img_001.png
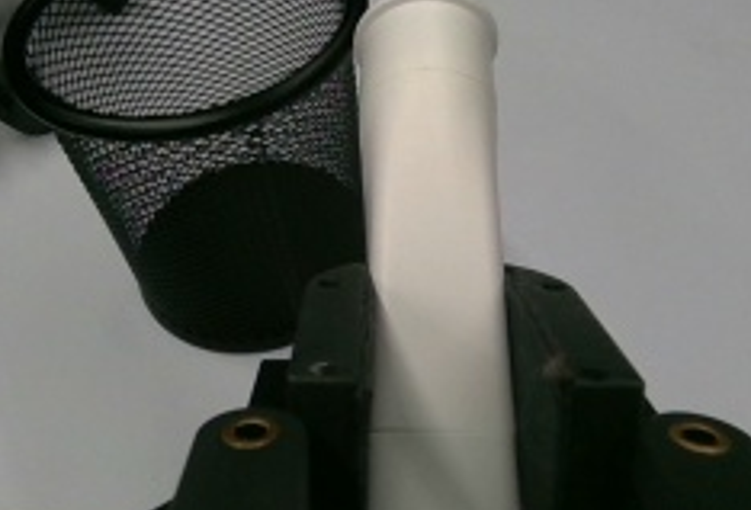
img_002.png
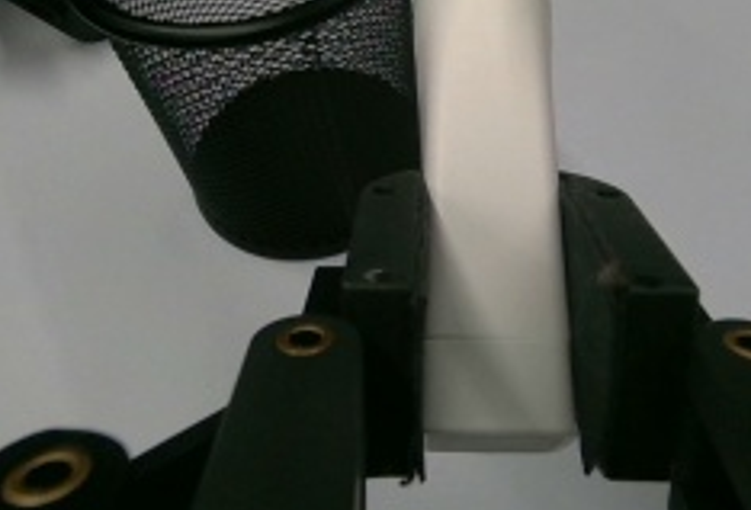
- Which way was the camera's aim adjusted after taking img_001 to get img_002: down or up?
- Down.
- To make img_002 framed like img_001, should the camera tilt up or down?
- Up.
